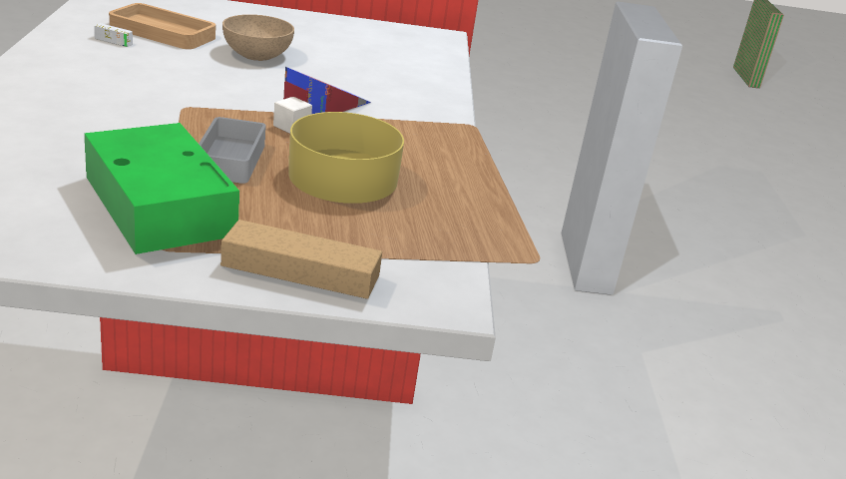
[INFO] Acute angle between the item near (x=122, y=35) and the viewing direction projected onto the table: 75°
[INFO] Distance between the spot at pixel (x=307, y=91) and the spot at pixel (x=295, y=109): 37 mm
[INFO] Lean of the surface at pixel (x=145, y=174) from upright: 90°
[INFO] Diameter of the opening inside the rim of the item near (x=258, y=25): 94 mm
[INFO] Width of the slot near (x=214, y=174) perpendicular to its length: 11 mm
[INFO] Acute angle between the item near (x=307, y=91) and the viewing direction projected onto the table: 34°
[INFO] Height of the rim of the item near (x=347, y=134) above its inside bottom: 45 mm
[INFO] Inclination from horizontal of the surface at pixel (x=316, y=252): 0°
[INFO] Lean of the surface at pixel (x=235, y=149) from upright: 90°
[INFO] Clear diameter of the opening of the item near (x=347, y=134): 118 mm
